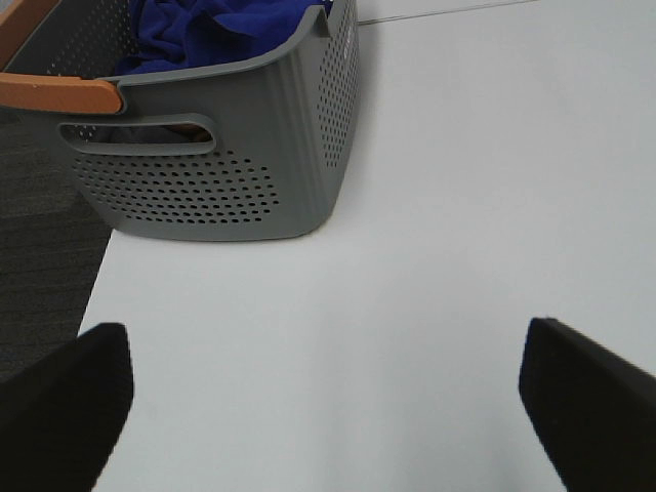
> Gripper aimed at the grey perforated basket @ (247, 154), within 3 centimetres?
no
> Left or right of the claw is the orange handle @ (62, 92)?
Left, judging by the image.
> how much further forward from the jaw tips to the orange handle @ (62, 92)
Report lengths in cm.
About 24.3 centimetres, forward only.
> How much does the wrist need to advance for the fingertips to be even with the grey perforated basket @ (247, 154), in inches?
That'd be 10.8 inches.
